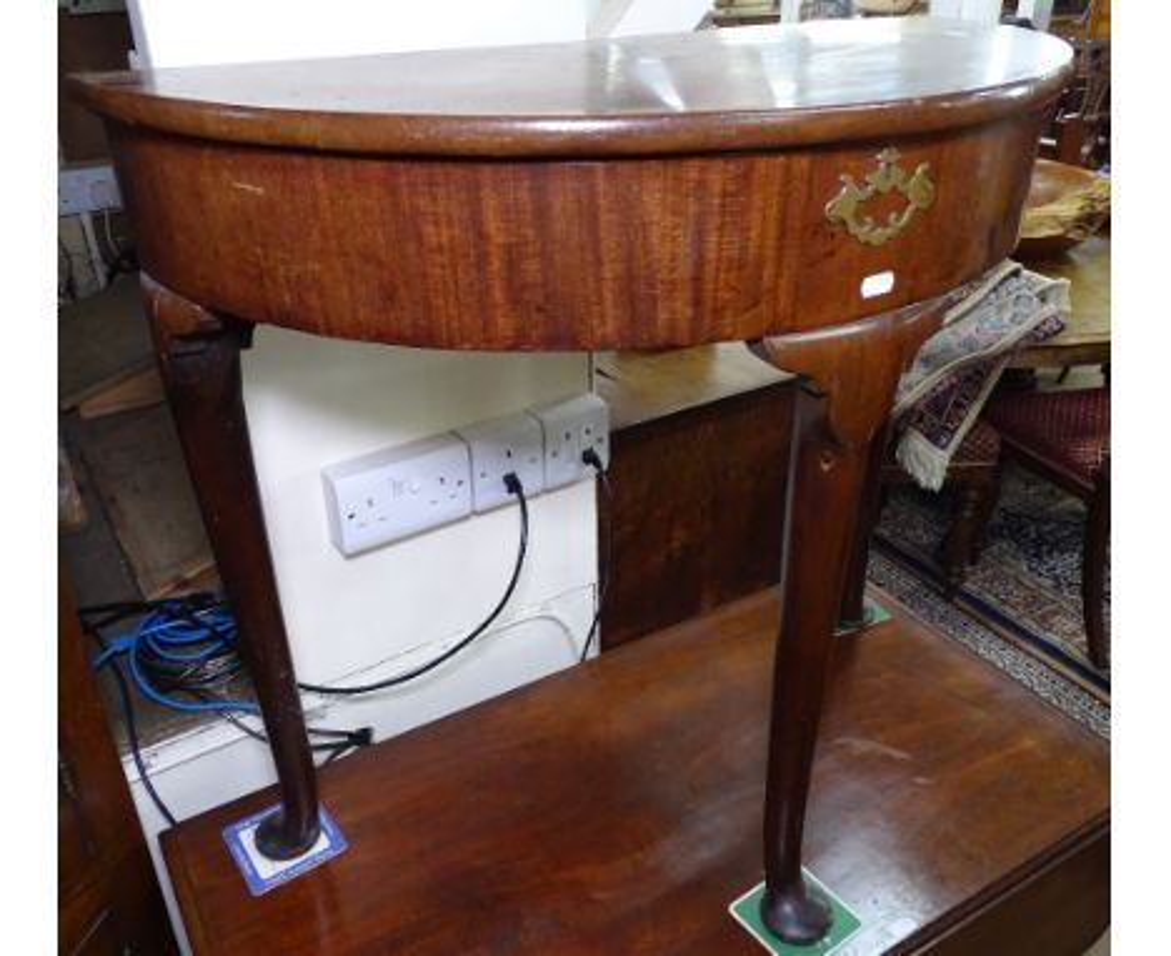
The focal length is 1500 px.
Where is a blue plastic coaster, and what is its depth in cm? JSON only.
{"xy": [278, 869], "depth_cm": 133.8}
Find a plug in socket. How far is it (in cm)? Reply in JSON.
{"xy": [396, 494], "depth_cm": 146.1}
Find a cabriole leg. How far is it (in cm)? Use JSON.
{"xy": [821, 569], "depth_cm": 110.3}
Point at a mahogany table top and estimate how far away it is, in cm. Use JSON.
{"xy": [609, 93], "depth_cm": 100.3}
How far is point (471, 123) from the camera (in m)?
0.928
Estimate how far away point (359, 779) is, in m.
1.434
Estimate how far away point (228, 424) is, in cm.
117.9
